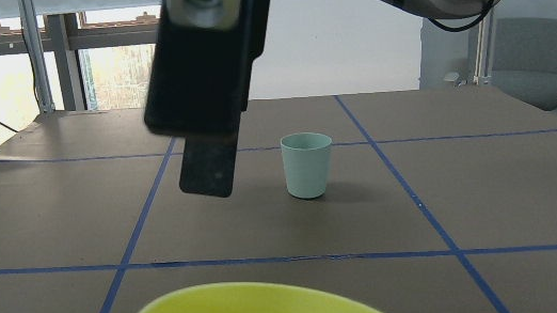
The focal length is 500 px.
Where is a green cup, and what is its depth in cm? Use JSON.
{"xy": [304, 150], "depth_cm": 71.9}
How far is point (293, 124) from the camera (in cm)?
110.8
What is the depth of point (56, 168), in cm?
94.6
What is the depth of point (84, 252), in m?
0.645
